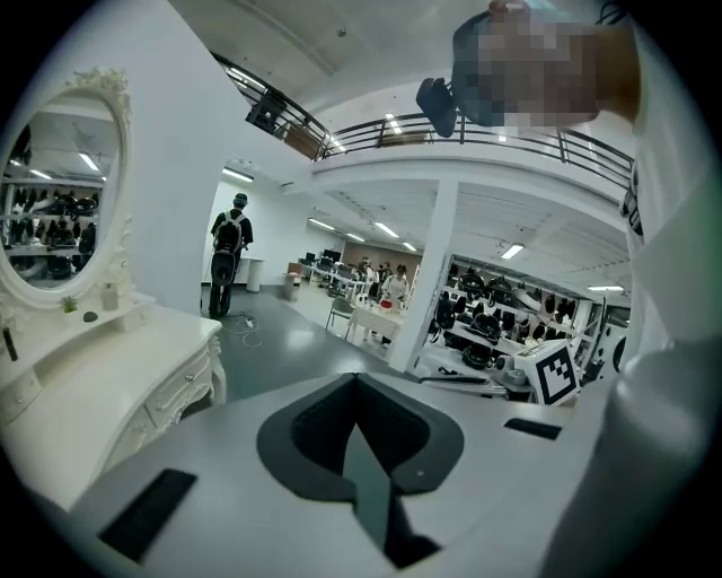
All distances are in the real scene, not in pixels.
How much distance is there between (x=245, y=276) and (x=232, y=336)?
2.227 m

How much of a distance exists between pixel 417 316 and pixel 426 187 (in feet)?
5.568

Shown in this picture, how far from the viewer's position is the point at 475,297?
1576 mm

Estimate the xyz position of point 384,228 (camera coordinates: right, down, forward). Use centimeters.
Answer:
(65.2, -153.5, 428.6)

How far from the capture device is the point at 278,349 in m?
1.816

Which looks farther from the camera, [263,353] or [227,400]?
[263,353]

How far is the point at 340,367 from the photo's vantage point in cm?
181.8

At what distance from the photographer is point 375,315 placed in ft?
8.561

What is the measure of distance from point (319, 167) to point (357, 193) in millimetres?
1089

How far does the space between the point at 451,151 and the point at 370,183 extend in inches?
49.18

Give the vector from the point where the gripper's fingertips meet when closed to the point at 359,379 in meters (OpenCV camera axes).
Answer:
(-0.008, 0.003, -0.014)

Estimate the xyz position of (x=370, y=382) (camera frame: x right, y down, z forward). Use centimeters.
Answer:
(0.7, 5.5, 9.1)

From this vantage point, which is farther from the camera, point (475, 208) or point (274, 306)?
point (274, 306)

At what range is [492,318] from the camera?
1676 mm

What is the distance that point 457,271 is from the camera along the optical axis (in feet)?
7.365

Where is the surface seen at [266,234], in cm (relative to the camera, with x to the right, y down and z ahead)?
(-224.1, -128.8, 374.1)

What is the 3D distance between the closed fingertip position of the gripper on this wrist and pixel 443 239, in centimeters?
196.2

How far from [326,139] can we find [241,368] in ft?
13.831

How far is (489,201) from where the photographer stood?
2045 millimetres

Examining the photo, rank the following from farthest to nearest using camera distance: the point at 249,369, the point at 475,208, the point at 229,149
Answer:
the point at 475,208 → the point at 249,369 → the point at 229,149

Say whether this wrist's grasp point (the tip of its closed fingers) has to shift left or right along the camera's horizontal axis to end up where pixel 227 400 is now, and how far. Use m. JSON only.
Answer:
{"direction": "left", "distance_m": 0.981}

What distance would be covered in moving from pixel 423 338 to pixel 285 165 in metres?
3.486

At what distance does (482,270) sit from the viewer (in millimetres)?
2022

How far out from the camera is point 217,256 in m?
1.806

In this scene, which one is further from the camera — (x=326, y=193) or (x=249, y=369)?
(x=326, y=193)

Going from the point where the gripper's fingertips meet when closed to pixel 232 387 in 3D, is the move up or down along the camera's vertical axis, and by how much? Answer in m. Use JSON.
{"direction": "down", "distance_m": 0.758}

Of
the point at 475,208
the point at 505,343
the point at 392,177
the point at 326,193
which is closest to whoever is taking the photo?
the point at 505,343
